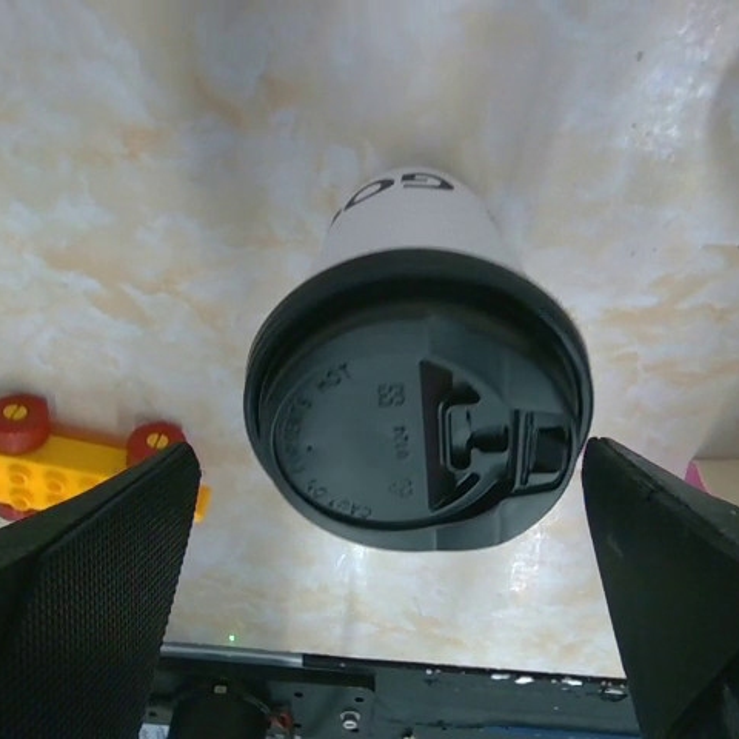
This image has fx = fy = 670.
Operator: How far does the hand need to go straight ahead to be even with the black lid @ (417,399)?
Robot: About 1.3 cm.
